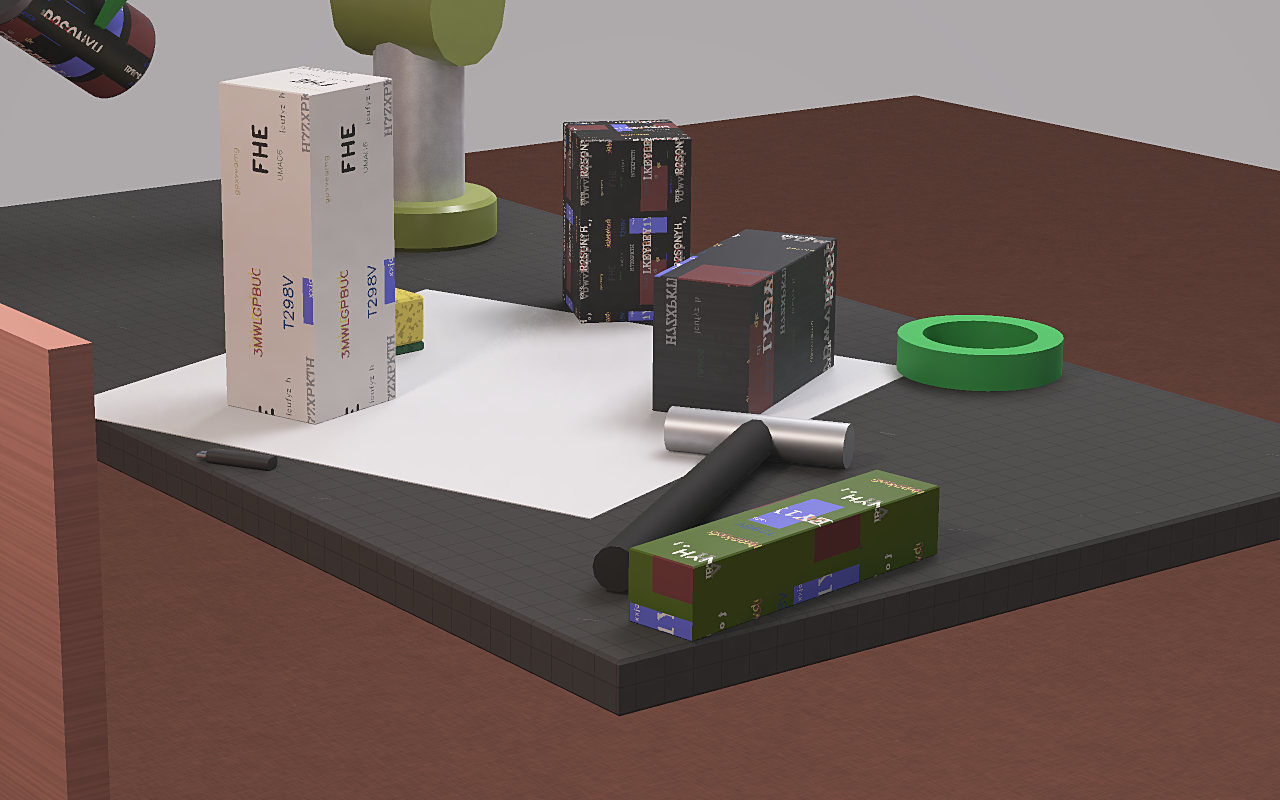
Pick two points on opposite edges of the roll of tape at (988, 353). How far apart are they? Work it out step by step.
Physical span ~ 10.7 cm
Edges: (897, 353), (1062, 353)
Apparent span = 1062 - 897 = 165 px
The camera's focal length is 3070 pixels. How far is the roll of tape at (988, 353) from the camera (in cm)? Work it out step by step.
Depth = focal length * physical span / apparent span = 3070 * 10.7 / 165 = 199.1 cm
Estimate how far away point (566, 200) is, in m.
2.177
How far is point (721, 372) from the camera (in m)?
1.897
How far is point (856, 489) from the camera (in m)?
1.633
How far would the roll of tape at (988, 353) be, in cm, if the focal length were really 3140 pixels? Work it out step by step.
Depth = focal length * physical span / apparent span = 3140 * 10.7 / 165 = 203.6 cm
